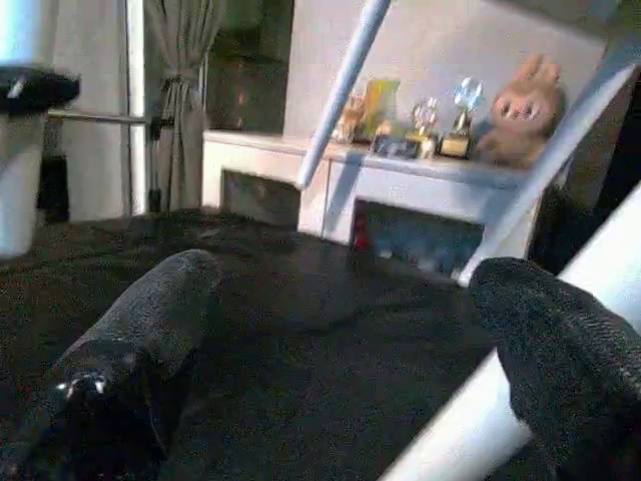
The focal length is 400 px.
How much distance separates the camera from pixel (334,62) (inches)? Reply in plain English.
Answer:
Pixel (334,62) has a depth from the camera of 38 inches.
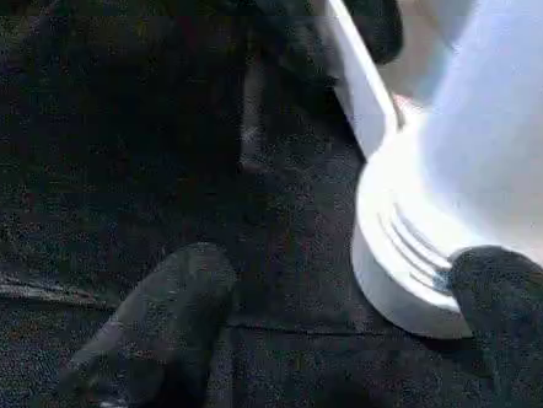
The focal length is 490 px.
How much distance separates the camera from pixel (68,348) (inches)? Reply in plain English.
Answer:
Pixel (68,348) has a depth from the camera of 5 inches.
